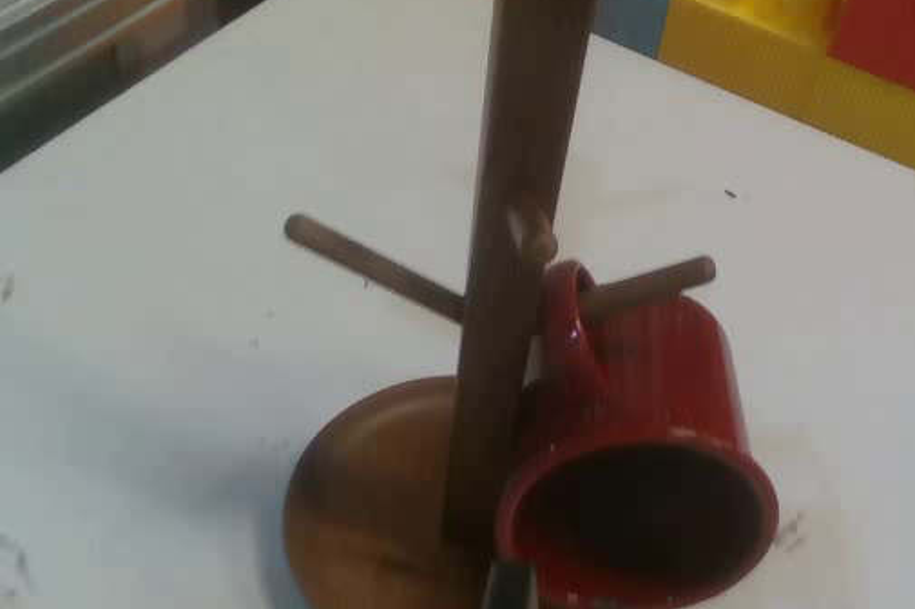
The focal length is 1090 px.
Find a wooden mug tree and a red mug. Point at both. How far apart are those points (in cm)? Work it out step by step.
Wooden mug tree: at (395, 488), depth ≈ 46.1 cm
Red mug: at (638, 502), depth ≈ 45.2 cm
Gap across the image ≈ 10.2 cm
Depth gap = 46.1 - 45.2 = 0.9 cm
Total distance = √(gap across the image² + depth gap²) = √(10.2² + 0.9²) = 10.2 cm
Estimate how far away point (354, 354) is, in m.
0.523
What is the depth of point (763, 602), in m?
0.471
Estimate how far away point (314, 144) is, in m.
0.617
